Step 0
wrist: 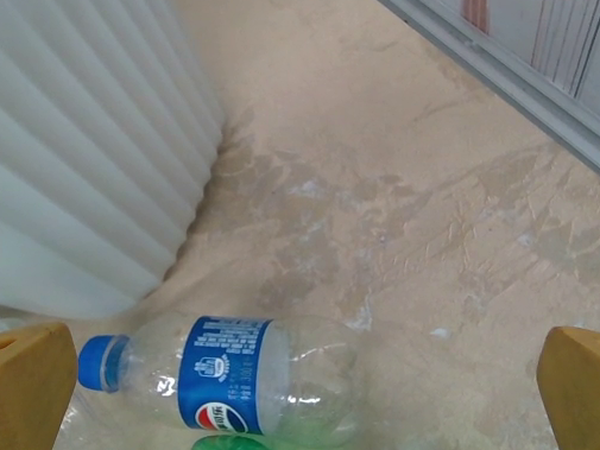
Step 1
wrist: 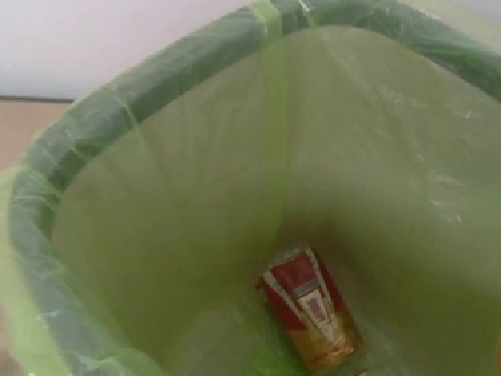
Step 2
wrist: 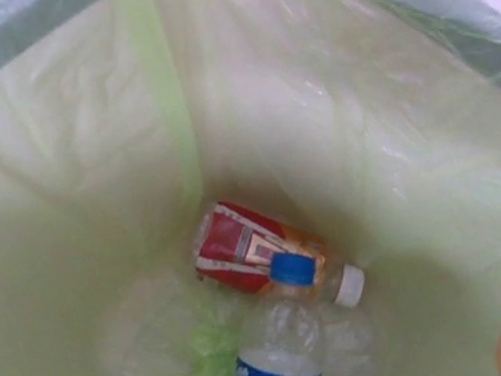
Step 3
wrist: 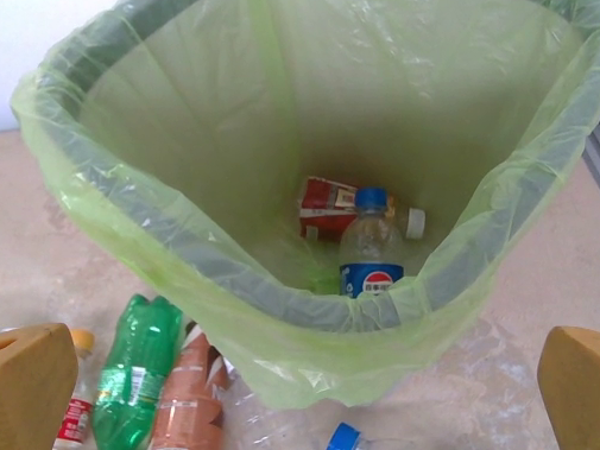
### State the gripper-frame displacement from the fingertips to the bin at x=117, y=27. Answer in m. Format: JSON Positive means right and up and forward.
{"right_m": -0.112, "up_m": 0.029, "forward_m": 0.211}

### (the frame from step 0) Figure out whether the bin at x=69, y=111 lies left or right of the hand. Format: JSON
{"value": "left"}

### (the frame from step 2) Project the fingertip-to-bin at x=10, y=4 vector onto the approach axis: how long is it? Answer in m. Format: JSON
{"value_m": 0.120}

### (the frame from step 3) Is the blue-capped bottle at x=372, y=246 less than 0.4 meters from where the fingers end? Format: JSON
{"value": true}

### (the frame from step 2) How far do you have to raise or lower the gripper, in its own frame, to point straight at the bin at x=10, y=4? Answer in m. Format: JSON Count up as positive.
{"up_m": 0.029}

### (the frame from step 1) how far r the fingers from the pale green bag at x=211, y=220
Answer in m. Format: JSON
{"value_m": 0.296}

